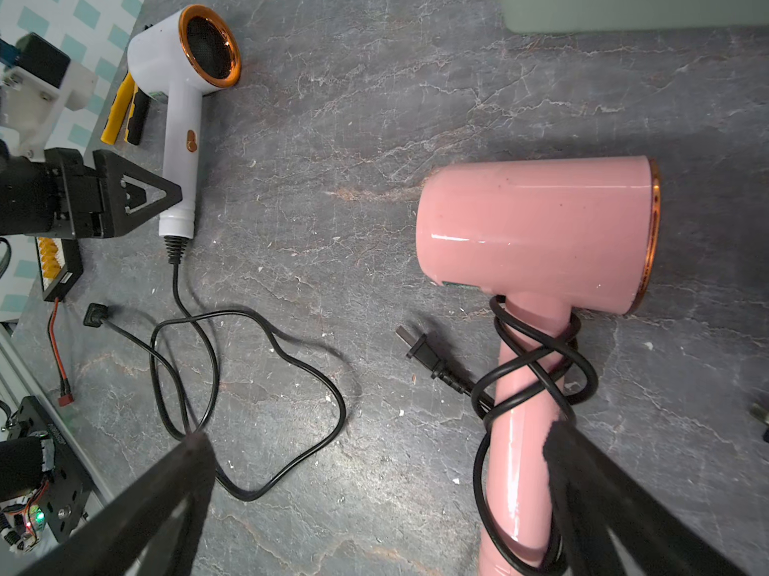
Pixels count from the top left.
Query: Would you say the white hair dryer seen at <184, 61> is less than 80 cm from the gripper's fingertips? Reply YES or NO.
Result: YES.
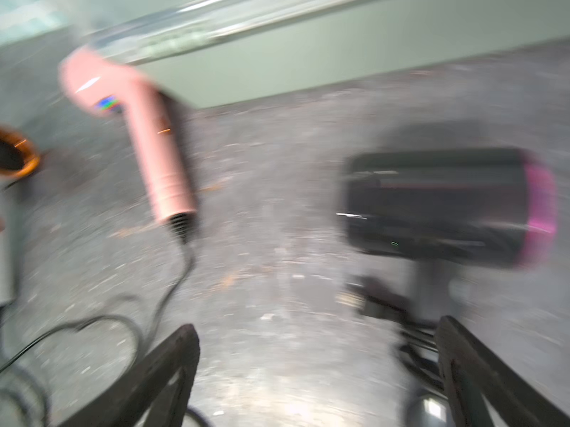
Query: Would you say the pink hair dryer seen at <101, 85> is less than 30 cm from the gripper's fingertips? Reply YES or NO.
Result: NO.
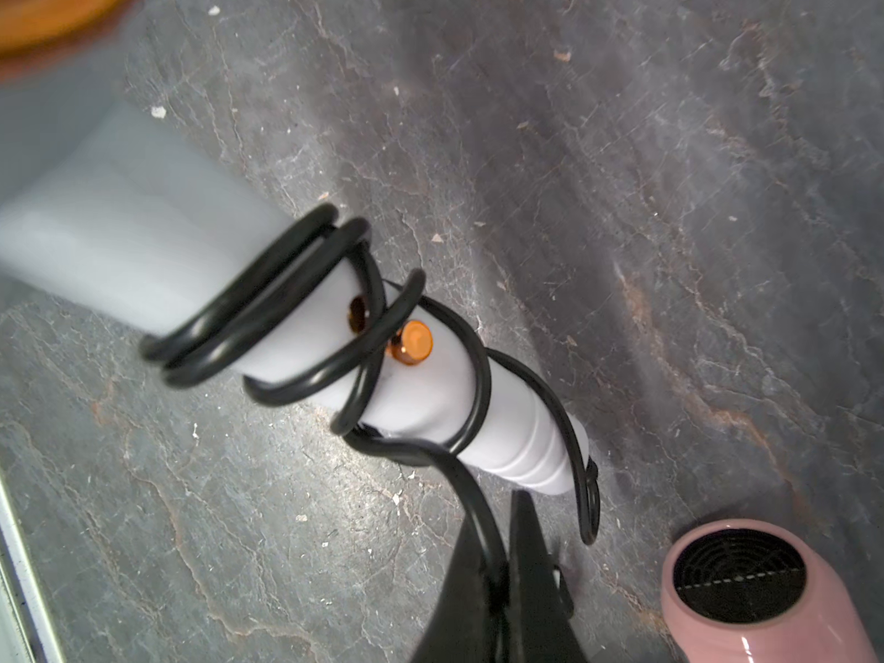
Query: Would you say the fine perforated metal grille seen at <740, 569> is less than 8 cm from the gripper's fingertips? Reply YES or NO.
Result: NO.
